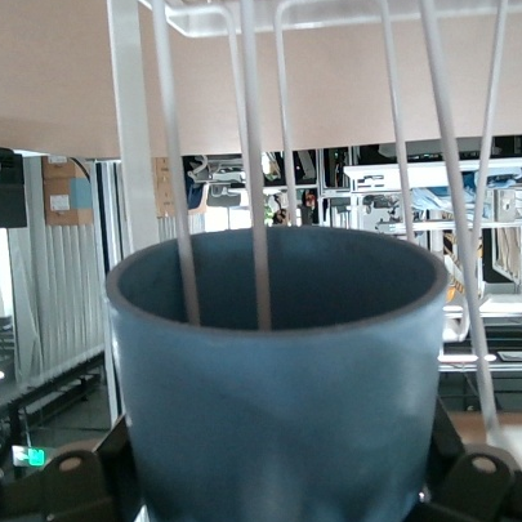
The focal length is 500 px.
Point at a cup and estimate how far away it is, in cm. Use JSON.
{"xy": [281, 397], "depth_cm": 8.3}
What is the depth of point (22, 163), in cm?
79.3
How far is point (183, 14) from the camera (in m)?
0.21
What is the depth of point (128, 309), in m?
0.09
